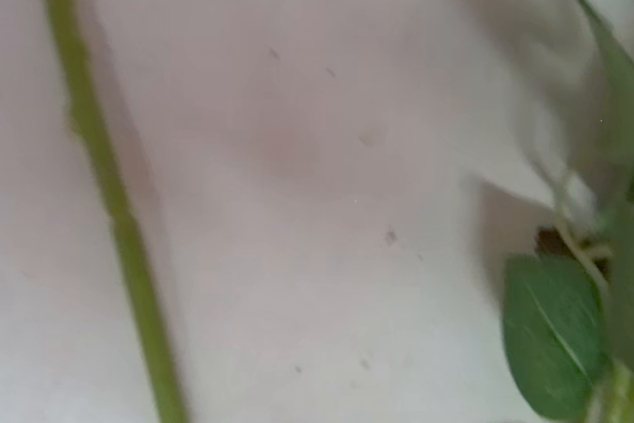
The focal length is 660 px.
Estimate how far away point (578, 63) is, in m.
0.153
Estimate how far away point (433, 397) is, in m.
0.152
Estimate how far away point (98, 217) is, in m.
0.131
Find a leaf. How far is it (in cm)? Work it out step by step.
Position in the image: (551, 296)
Edge pixels: (545, 256), (562, 419)
Size in the image = sqrt((562 - 545)^2 + (419 - 256)^2) = 164 px
Real size ≈ 3.5 cm
Depth = focal length * real size / size in the image = 660 * 3.5 / 164 = 14.1 cm
